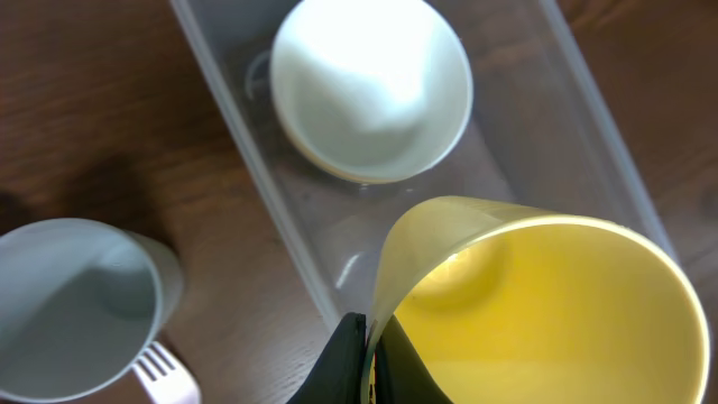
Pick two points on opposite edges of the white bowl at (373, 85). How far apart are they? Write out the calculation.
Actual size ≈ 11.8 cm
Edge pixels: (272, 91), (471, 91)
Size in the image = 471 - 272 = 199 px
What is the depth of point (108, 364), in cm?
16.8
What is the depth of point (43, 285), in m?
0.182
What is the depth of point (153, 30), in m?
0.250
